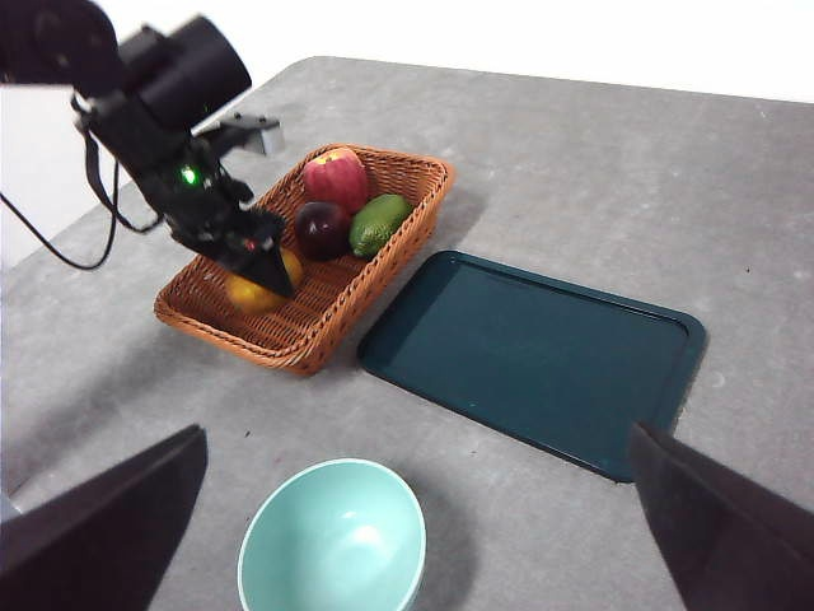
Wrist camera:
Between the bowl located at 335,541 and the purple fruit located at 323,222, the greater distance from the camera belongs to the purple fruit.
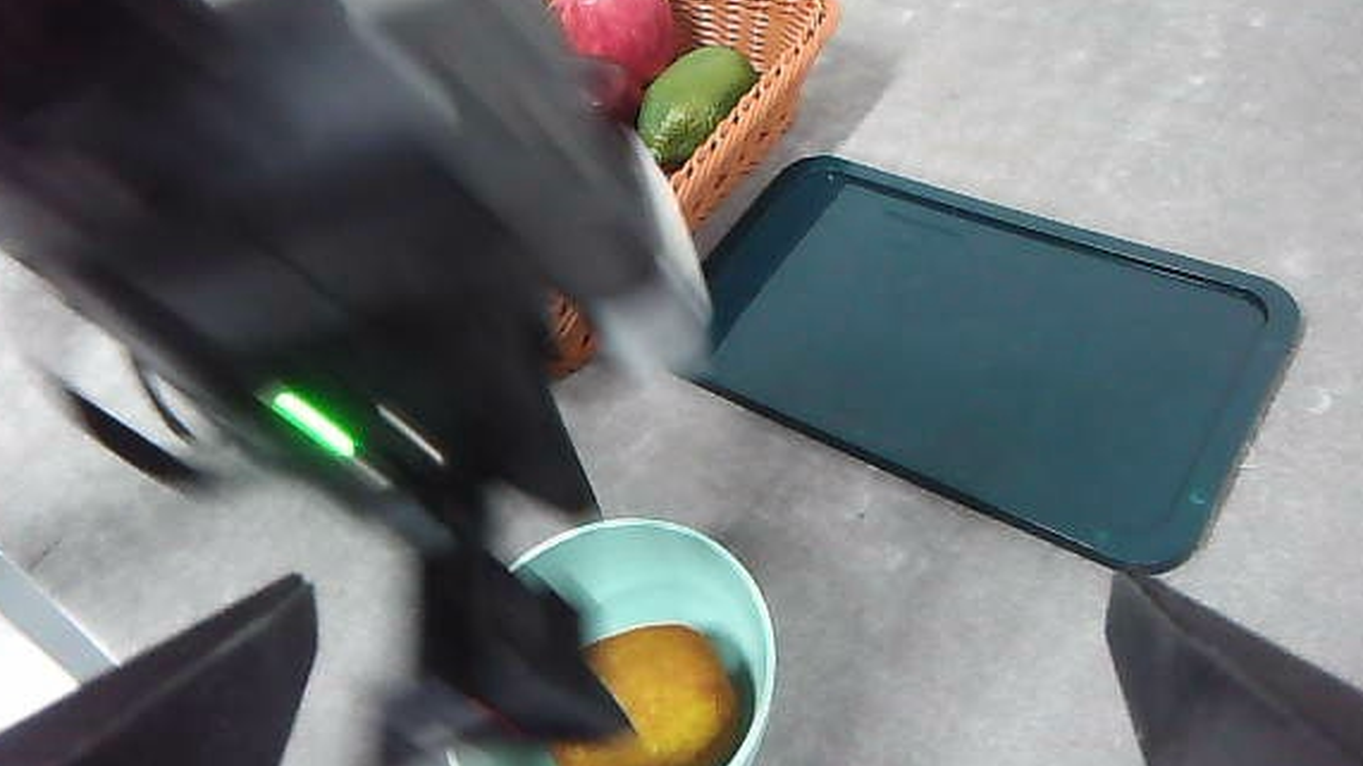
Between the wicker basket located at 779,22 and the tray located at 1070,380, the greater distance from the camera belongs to the wicker basket.
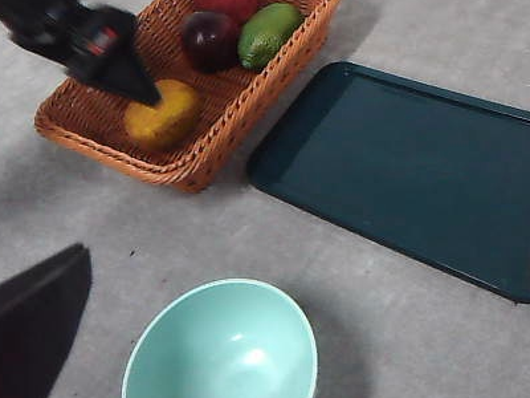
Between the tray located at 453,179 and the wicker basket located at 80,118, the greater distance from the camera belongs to the wicker basket.
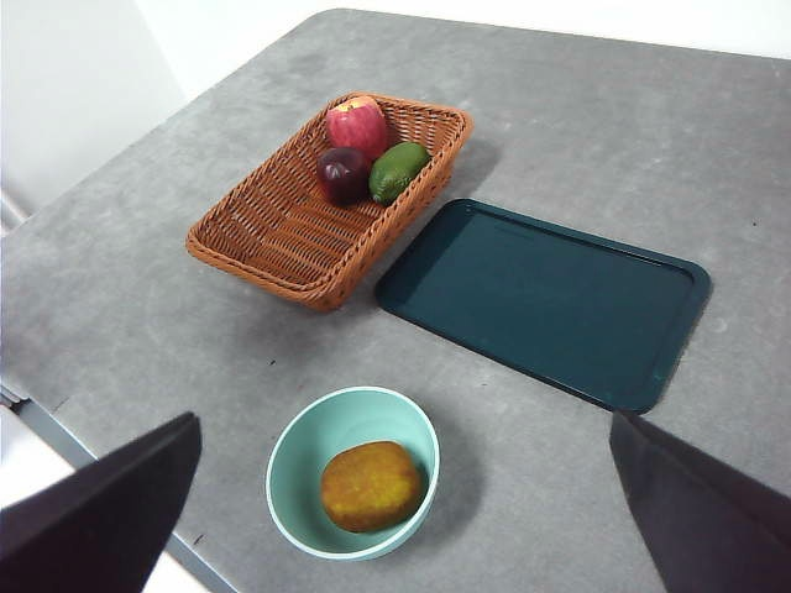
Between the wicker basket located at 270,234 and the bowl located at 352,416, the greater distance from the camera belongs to the wicker basket.
